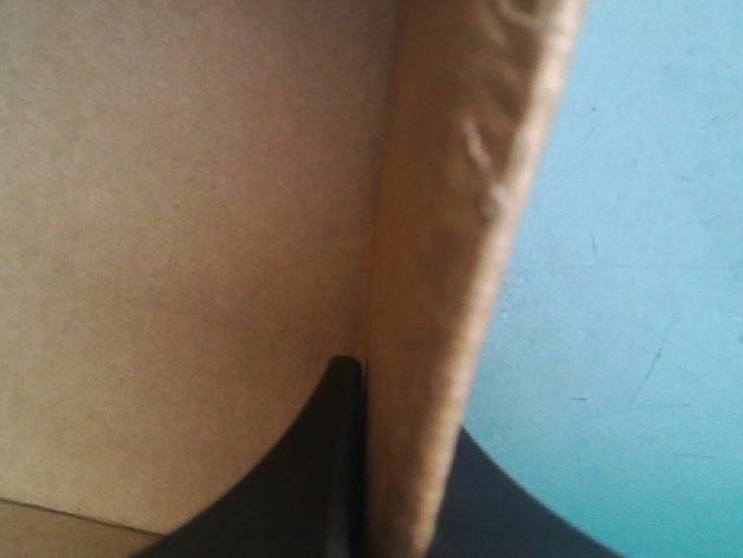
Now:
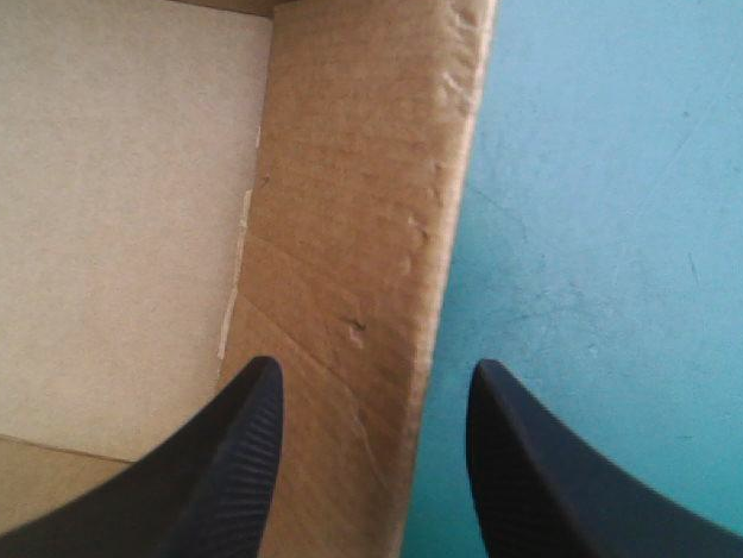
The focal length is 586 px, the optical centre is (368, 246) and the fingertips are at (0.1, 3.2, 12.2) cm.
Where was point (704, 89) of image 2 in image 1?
[610, 90]
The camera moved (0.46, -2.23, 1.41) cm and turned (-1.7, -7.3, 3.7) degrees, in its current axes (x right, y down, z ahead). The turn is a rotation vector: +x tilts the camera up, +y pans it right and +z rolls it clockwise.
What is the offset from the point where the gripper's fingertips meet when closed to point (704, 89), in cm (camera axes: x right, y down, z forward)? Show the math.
Same point in image 1: (610, 90)
Lens distortion: small
Corrected for the turn = (610, 90) rotated by (1.7, 7.3, -3.7) degrees = (693, 42)
Shift in y = 42 - 89 = -47 px
Pixels from centre = 42 - 246 = -204 px
Depth = (focal length · move down - pixels from centre · move ahead) / shift = (586 · (-2.23) - (-204) · 1.41) / (-47) = (-1306.78 - (-287.64)) / (-47) = -1019.14 / (-47) = 21.7 cm
Right of the camera ≈ 12.3 cm
Down from the camera ≈ -5.7 cm
Offset = (right, down, depth) - fingertips = (12.3, -5.7, 21.7) - (0.1, 3.2, 12.2) = (12.2, -8.9, 9.5) cm
Between the fingers? no
